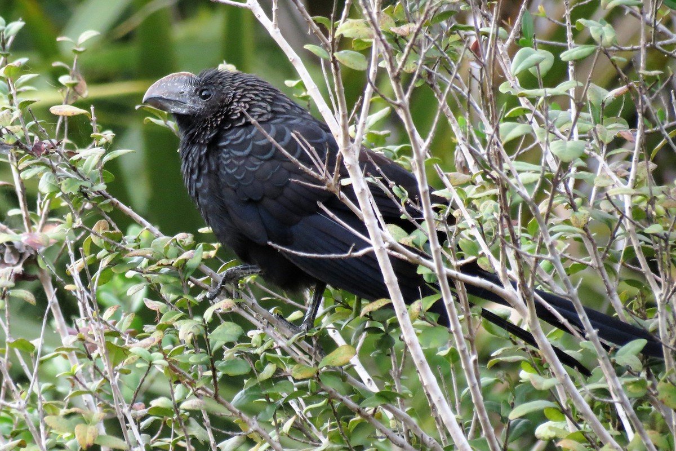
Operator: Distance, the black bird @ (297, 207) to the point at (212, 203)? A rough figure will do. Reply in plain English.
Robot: The vector from the black bird @ (297, 207) to the point at (212, 203) has a length of 5cm.
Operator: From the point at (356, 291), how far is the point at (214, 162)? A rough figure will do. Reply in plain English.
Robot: The 3D distance between the point at (356, 291) and the point at (214, 162) comes to 12cm.
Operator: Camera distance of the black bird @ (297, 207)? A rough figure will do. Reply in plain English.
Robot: In camera coordinates, the black bird @ (297, 207) has a depth of 60cm.
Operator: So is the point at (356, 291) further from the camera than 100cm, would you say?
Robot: No
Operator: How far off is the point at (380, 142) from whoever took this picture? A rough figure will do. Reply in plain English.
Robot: The distance between the camera and the point at (380, 142) comes out to 56cm.
